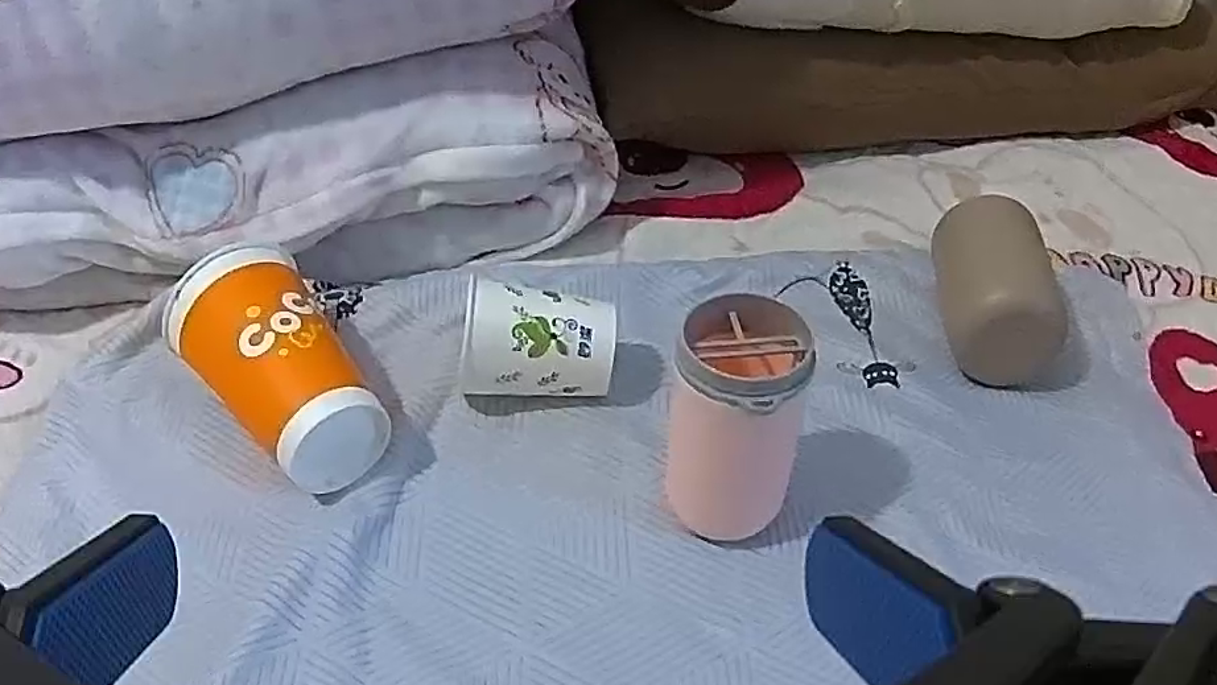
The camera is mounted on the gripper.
If a vertical line swept across the image from right to left, which would it hit last: the white paper cup at [523, 341] or the pink cup at [743, 358]?
Answer:
The white paper cup.
Which is horizontally closer to the image's left edge, the orange cup at [244, 322] or the pink cup at [743, 358]?
Answer:
The orange cup.
Is it true or false that the orange cup at [244, 322] lies on the side of the white paper cup at [523, 341] opposite the right?
Answer:
True.
